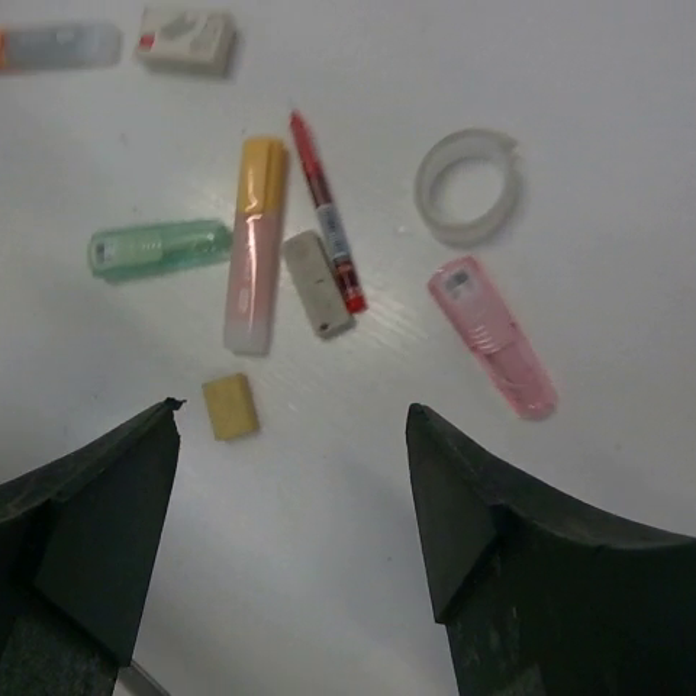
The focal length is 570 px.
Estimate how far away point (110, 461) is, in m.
0.102
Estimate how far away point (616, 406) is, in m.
0.267
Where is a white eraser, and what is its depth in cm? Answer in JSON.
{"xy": [186, 39], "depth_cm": 31.9}
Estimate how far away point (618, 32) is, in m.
0.280
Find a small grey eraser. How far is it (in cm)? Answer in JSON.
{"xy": [316, 284], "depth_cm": 29.5}
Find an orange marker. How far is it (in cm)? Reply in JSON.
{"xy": [35, 47], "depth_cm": 34.7}
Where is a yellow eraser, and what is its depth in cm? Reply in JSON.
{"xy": [231, 406], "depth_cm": 30.1}
